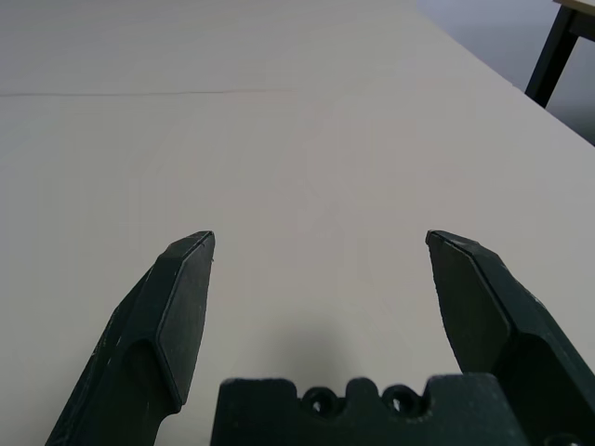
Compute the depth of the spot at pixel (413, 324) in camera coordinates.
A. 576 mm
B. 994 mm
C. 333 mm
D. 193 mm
D.
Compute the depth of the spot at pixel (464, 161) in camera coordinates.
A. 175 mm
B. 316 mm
B.
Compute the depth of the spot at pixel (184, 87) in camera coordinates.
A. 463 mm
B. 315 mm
A.
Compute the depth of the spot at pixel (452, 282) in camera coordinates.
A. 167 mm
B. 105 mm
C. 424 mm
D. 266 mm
B.
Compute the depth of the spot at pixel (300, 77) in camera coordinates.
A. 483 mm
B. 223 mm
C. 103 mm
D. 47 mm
A.
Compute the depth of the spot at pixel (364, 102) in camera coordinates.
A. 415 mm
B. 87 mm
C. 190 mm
A.
